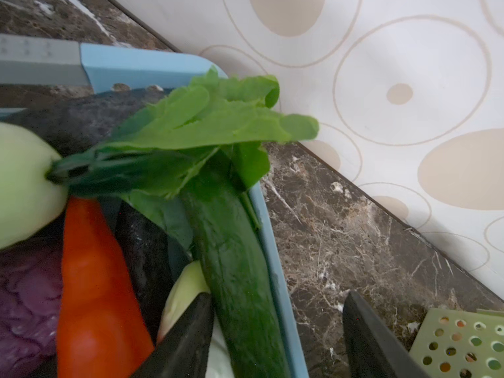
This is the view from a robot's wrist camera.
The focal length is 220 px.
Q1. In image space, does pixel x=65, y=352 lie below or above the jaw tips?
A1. below

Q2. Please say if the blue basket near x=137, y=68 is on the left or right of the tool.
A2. left

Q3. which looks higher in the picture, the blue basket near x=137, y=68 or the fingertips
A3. the blue basket near x=137, y=68

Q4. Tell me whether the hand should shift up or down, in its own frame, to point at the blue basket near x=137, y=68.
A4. up

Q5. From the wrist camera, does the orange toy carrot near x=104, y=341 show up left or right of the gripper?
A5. left

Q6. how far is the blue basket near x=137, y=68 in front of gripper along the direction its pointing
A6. 2.1 in

